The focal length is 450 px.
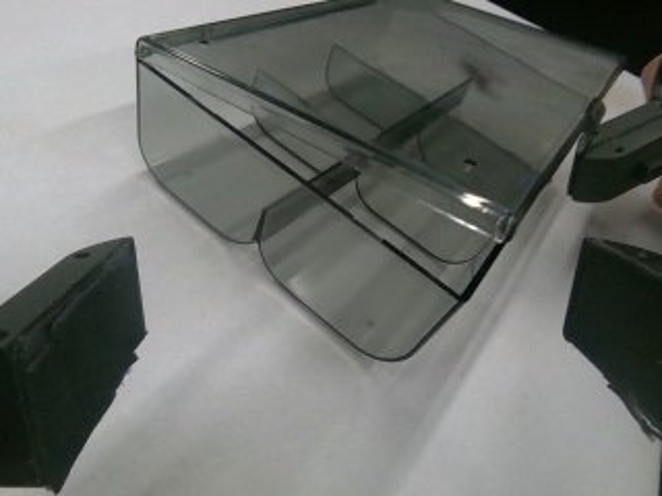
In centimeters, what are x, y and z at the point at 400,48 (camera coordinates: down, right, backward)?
(-11.6, 4.0, -26.4)

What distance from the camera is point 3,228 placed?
133 mm

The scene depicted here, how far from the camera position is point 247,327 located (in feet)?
0.455

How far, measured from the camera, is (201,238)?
0.156 meters

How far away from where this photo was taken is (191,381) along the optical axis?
4.80 inches

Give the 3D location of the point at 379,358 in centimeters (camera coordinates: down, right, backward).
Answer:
(3.5, 1.5, -14.1)

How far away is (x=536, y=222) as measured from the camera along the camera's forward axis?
232 millimetres

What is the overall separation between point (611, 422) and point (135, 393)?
6.24 inches

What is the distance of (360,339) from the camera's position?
0.465 feet

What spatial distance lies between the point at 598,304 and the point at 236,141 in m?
0.097

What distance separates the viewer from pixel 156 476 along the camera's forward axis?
10.4cm

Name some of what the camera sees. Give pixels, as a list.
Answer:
- box [365, 135]

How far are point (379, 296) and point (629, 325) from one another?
2.44 inches

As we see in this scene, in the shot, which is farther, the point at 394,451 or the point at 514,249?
the point at 514,249

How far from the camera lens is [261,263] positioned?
15.7 cm

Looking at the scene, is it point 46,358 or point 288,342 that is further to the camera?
point 288,342

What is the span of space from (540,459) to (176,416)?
0.366ft

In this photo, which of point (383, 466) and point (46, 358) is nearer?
point (46, 358)
